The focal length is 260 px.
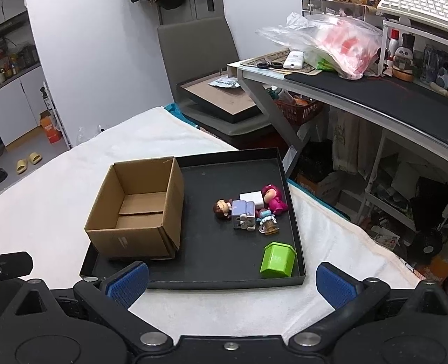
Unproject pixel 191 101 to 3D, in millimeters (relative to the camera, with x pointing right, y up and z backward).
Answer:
(-144, 355, -1119)

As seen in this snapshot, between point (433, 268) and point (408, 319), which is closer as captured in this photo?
point (408, 319)

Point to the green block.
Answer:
(277, 259)

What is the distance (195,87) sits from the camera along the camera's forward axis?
1.060m

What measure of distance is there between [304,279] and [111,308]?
380mm

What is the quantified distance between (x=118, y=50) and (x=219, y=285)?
1.813 meters

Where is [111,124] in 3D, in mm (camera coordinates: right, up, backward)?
(-855, 446, -1832)

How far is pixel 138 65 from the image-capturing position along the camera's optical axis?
1761 mm

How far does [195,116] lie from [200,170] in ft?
1.360

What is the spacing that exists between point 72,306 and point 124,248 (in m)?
0.397

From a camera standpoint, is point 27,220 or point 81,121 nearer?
point 27,220

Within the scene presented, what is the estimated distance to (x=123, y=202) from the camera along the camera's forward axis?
0.592 metres

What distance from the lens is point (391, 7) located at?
15.34 inches

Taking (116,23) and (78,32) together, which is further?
(116,23)

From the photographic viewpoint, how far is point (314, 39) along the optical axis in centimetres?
50.6

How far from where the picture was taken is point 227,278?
430 mm

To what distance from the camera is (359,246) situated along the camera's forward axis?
42.5 centimetres

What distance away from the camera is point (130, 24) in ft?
5.107
